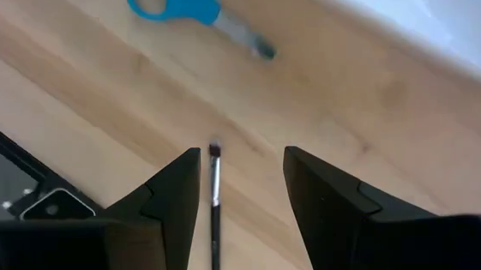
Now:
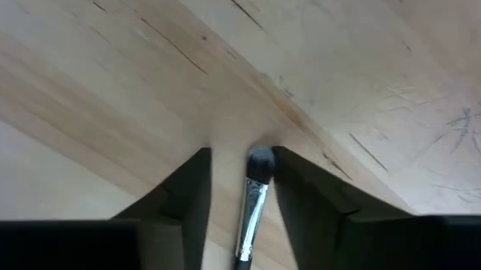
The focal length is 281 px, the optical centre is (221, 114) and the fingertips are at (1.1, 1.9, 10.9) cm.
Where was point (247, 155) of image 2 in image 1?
[208, 143]
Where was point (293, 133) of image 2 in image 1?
[227, 131]
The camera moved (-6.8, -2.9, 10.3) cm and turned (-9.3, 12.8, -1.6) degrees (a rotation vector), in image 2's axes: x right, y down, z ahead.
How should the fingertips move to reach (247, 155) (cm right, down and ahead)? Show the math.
In image 1: (208, 143)
Lens distortion: small
Corrected for the turn = (208, 143) rotated by (9.3, -12.8, 1.6) degrees = (143, 96)
Disparity in x = 143 − 247 = -104 px
Pixels from centre = 143 − 221 = -78 px
Depth = (focal length × move right − pixels from centre × move ahead) / disparity = (281 × (-6.8) − (-78) × 10.3) / (-104) = (-1910.8 − (-803.4)) / (-104) = -1107.4 / (-104) = 10.6 cm
Right of the camera = (x − centre x) × depth / focal length = (247 − 221) × 10.6 / 281 = 1.0 cm
Down from the camera = (y − centre y) × depth / focal length = (155 − 114) × 10.6 / 281 = 1.5 cm
Offset = (right, down, depth) − fingertips = (1.0, 1.5, 10.6) − (1.1, 1.9, 10.9) = (-0.1, -0.4, -0.3) cm
Between the fingers? yes
